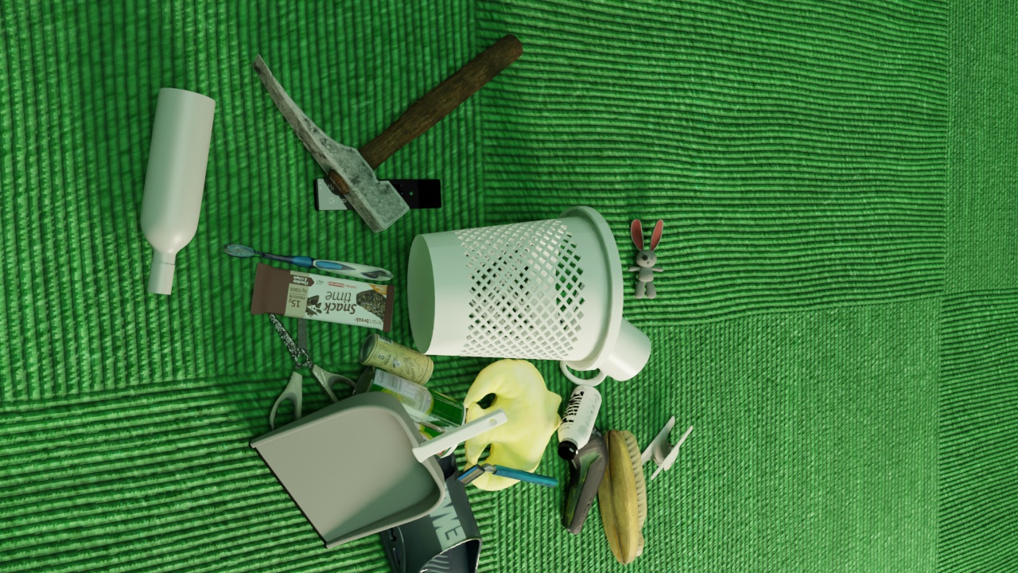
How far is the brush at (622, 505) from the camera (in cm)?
100.8
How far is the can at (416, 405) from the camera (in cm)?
82.0
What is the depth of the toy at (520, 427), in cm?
90.9
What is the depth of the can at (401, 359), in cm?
84.5
